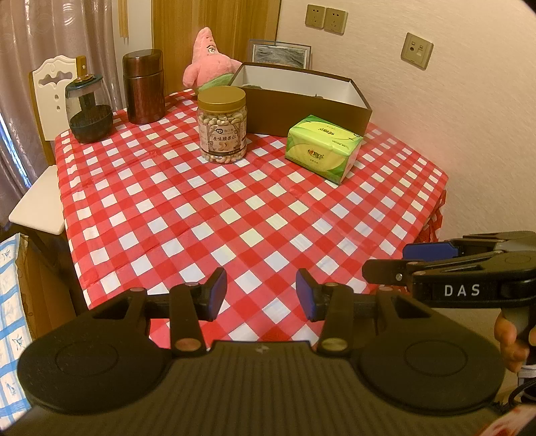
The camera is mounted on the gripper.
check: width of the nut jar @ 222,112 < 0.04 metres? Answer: no
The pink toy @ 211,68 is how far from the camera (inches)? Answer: ~24.9 inches
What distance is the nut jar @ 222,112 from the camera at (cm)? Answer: ~42.5 centimetres
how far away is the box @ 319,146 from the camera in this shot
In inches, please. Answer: ~18.0 inches
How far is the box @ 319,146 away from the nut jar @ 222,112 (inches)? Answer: ~7.6 inches
